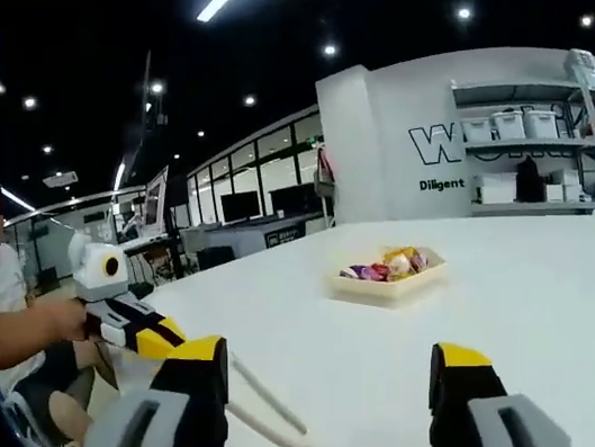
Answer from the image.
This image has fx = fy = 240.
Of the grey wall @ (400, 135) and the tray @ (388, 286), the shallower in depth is the tray.
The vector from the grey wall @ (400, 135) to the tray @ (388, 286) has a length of 2.7 meters.
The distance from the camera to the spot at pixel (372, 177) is 2.6 meters.
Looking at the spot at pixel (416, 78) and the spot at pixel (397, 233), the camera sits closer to the spot at pixel (397, 233).
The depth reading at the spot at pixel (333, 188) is 2.9 meters.
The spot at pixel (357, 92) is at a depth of 2.5 meters.
